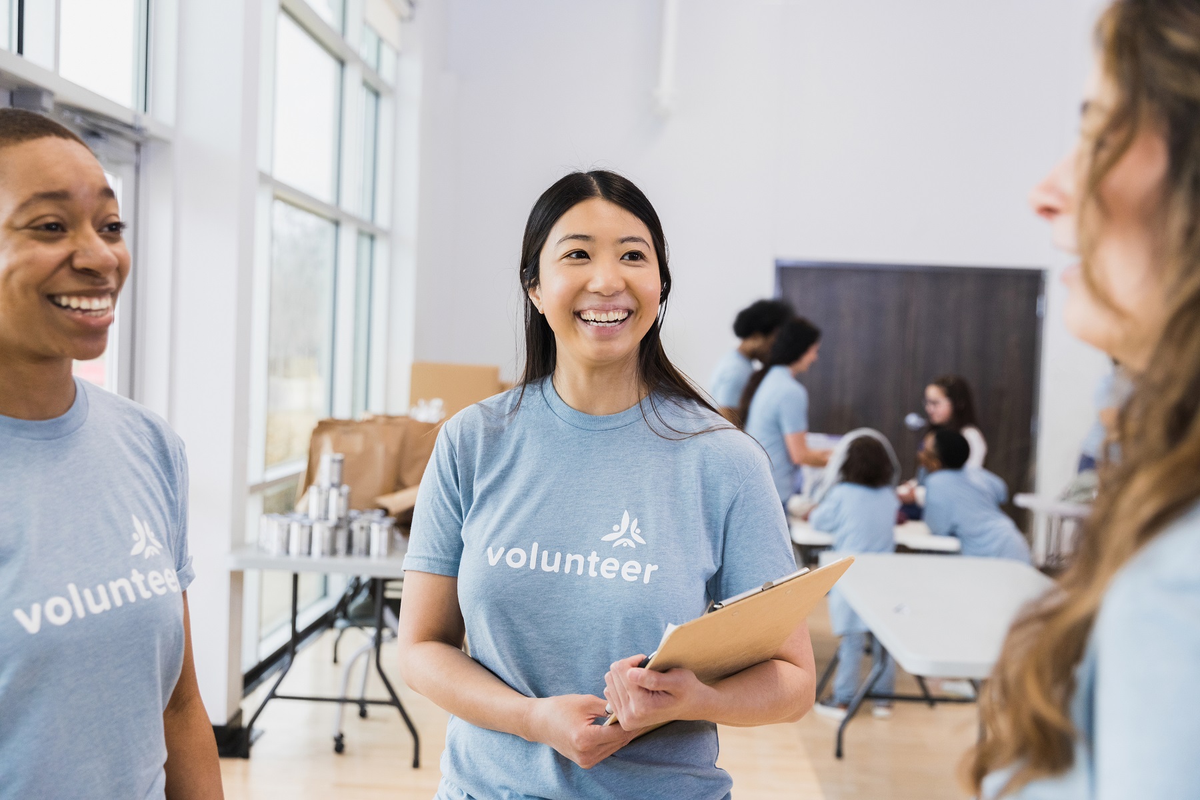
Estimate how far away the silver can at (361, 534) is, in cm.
313.1
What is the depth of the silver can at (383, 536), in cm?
310.9
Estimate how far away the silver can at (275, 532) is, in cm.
310.9
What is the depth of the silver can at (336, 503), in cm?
314.1
